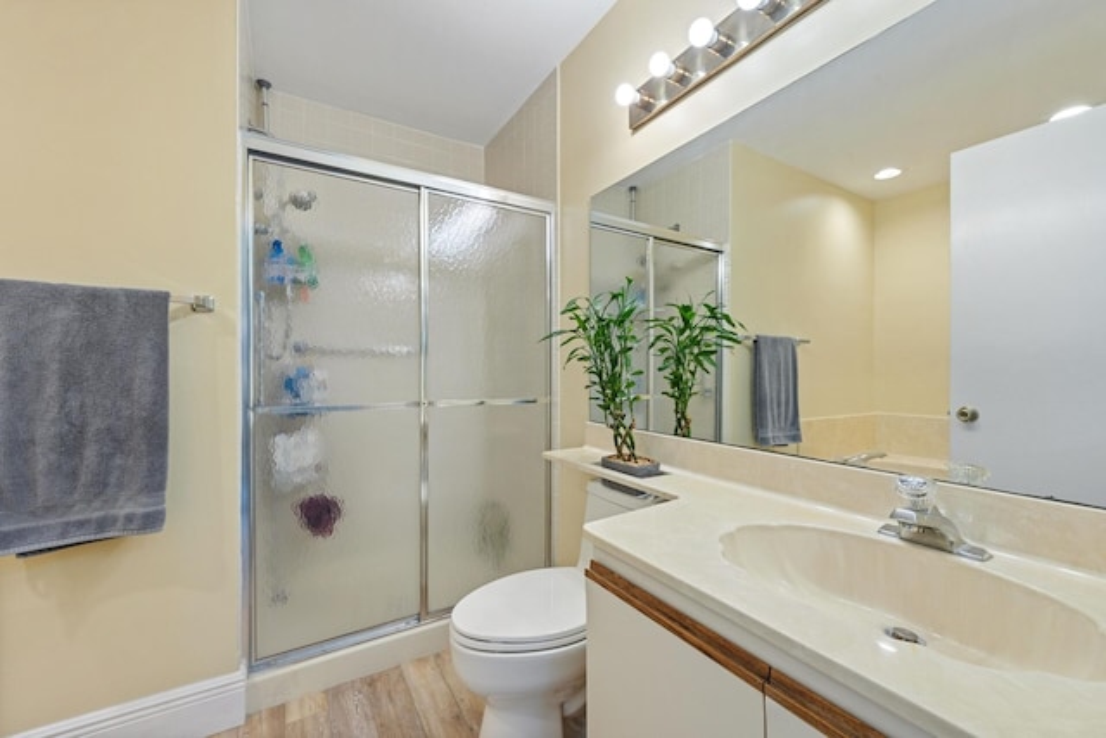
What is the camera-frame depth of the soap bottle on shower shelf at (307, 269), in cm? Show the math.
Edges: (305, 244), (305, 301)
True span across the view ≈ 20.7 cm
Span in pixels = 301 - 244 = 57 px
Focal length ≈ 450 px
Depth = focal length · true span / span in pixels = 450 · 20.7 / 57 = 163.4 cm
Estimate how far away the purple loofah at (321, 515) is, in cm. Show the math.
Edges: (295, 513), (342, 513)
True span across the view ≈ 17.5 cm
Span in pixels = 342 - 295 = 47 px
Depth = focal length · true span / span in pixels = 450 · 17.5 / 47 = 167.6 cm
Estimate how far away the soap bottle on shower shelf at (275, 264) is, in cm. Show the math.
Edges: (277, 239), (277, 284)
True span across the view ≈ 15.8 cm
Span in pixels = 284 - 239 = 45 px
Depth = focal length · true span / span in pixels = 450 · 15.8 / 45 = 158.0 cm
